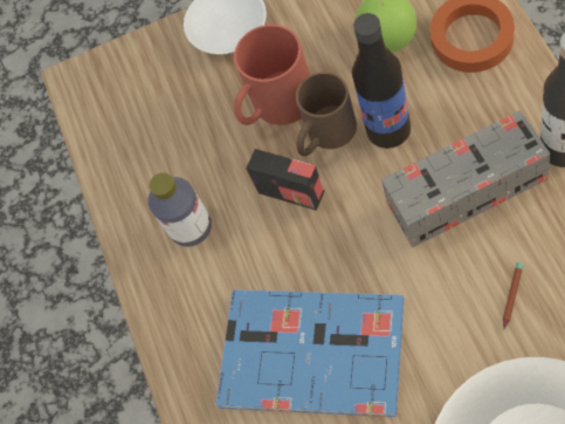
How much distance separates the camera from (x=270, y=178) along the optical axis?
1.245 meters

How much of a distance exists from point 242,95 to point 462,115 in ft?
0.946

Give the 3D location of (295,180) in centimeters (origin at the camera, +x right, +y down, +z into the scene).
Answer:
(1.6, -3.8, 122.4)

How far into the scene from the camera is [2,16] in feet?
9.013

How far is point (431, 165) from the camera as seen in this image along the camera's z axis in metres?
1.200

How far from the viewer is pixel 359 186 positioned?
128.5 centimetres

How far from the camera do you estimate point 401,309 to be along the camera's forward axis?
118.5cm

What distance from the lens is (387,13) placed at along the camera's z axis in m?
1.301

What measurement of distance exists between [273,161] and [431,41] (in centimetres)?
29.8

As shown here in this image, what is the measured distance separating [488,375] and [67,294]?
1414mm

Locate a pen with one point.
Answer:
(512, 294)

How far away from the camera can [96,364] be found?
2253mm

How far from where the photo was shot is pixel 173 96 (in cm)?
140.3

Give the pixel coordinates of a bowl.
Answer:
(222, 18)

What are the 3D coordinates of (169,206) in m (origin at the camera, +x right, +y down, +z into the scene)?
(-0.136, -0.006, 1.213)

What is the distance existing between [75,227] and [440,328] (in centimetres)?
141.2
